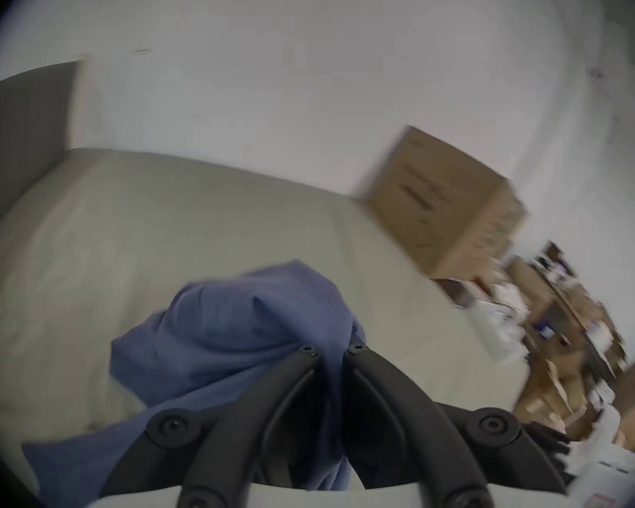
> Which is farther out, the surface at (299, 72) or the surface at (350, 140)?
The surface at (350, 140).
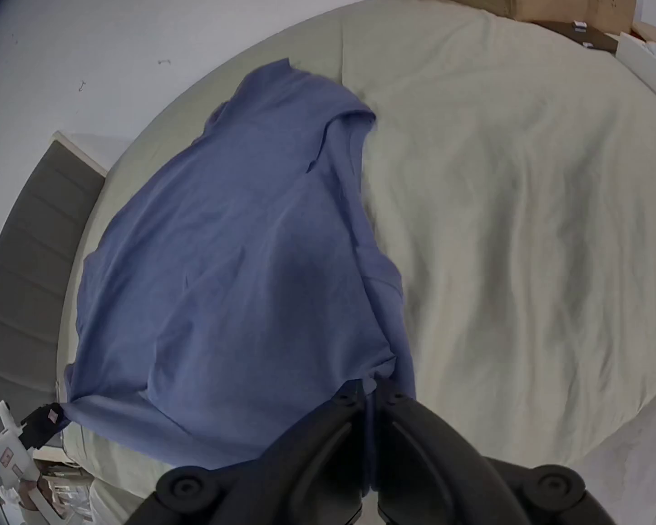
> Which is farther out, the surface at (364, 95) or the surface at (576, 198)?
The surface at (364, 95).
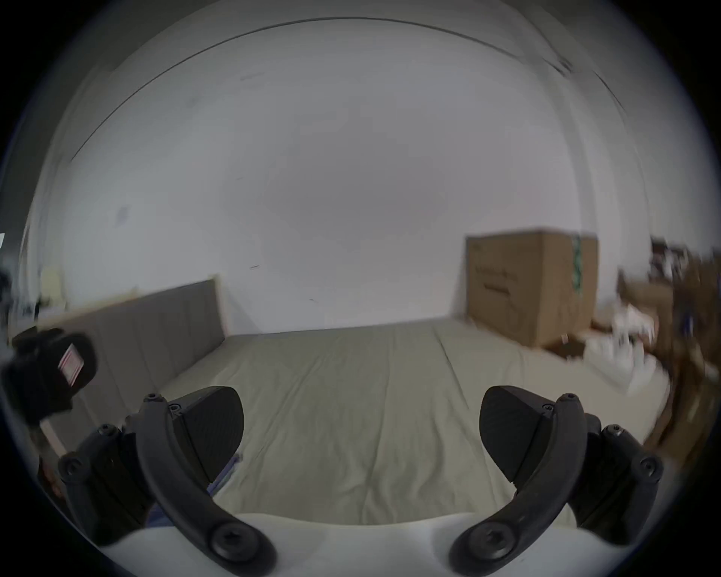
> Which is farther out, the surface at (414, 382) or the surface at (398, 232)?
The surface at (398, 232).
